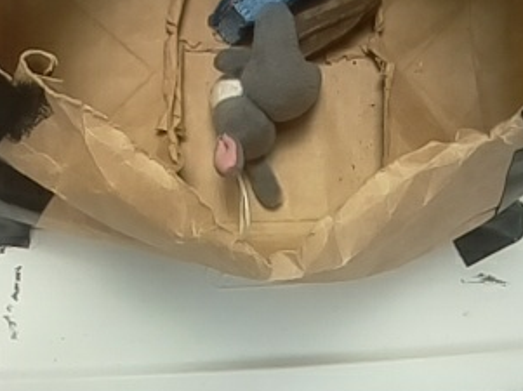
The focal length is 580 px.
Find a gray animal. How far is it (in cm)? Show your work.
Position in the image: (270, 86)
Endpoints: (233, 173), (289, 13)
Apparent size = √((289 - 233)² + (173 - 13)²) = 170 px
Real size ≈ 8.1 cm
Distance = focal length × real size / apparent size = 580 × 8.1 / 170 = 27.6 cm
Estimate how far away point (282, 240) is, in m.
0.28
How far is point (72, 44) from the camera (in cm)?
29.0
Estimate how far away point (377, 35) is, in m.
0.29
